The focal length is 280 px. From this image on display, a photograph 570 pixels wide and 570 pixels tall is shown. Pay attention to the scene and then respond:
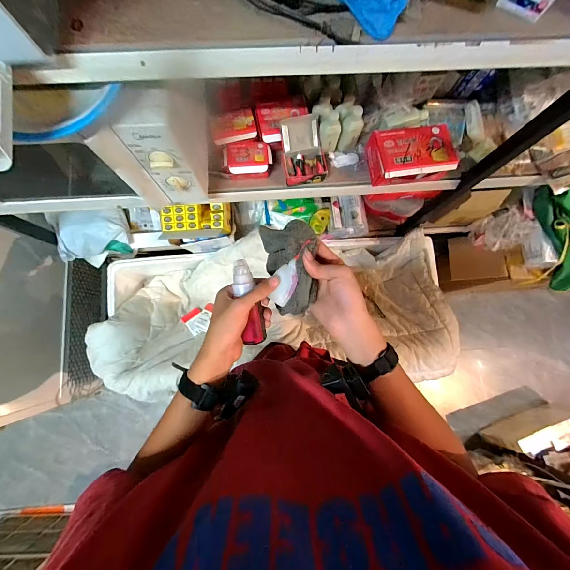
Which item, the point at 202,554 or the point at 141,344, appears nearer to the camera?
the point at 202,554

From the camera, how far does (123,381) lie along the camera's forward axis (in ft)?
3.14

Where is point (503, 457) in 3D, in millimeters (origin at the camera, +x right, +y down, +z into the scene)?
(1089, 860, 1389)

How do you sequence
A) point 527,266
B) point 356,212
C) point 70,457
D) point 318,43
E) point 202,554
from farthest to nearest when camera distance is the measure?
1. point 70,457
2. point 527,266
3. point 356,212
4. point 318,43
5. point 202,554

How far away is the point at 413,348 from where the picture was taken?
1008 millimetres

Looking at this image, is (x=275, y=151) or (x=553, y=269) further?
(x=553, y=269)

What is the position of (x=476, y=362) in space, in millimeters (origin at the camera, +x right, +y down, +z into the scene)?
(1152, 465, 1678)

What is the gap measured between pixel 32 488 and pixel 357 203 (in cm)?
228.4

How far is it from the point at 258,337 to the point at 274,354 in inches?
6.64

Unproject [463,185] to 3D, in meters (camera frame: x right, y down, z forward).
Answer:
(0.457, -0.254, 0.712)

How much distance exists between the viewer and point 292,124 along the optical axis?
2.090ft

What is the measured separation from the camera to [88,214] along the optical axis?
89.8 centimetres

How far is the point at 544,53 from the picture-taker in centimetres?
41.5

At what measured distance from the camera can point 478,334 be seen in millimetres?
1695

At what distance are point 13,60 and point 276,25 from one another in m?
0.29

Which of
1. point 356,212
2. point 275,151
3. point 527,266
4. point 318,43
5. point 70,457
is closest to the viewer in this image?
point 318,43

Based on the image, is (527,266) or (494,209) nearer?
(494,209)

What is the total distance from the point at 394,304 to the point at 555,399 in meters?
1.45

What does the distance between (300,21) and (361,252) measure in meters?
0.83

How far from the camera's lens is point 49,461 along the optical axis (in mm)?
1557

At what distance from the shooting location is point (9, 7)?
265 millimetres

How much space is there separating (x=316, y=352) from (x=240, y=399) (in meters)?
0.21

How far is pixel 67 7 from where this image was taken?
33.1cm
